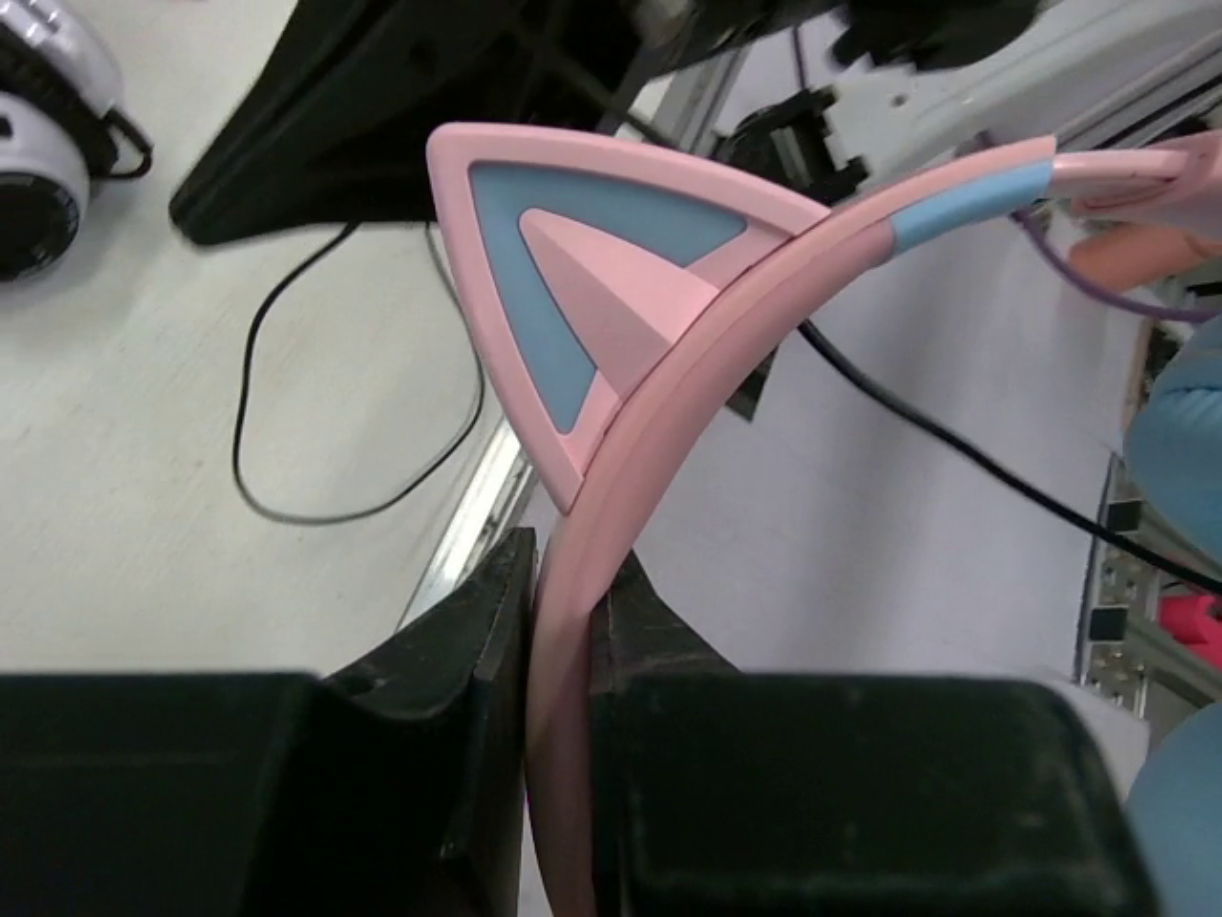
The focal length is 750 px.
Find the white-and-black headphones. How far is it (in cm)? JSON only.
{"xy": [65, 125], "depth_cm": 34.0}
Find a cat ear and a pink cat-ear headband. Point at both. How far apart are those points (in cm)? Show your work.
Cat ear: at (592, 243), depth ≈ 9.7 cm
Pink cat-ear headband: at (631, 276), depth ≈ 9.7 cm
Gap in the image plane ≈ 0.6 cm
Depth gap = 9.7 - 9.7 = 0.0 cm
Distance = √(gap in the image plane² + depth gap²) = √(0.6² + 0.0²) = 0.6 cm
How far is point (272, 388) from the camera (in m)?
0.421
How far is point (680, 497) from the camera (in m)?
0.515
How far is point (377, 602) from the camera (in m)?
0.421
